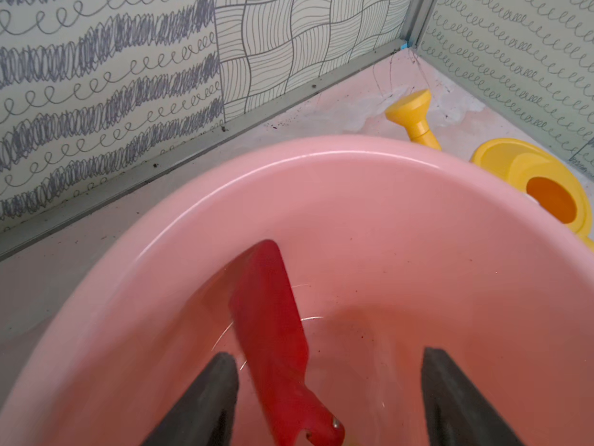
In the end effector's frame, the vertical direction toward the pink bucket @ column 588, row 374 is down.
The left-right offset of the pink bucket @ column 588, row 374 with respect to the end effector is 0.107 m right.
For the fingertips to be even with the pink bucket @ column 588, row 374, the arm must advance 0.023 m.
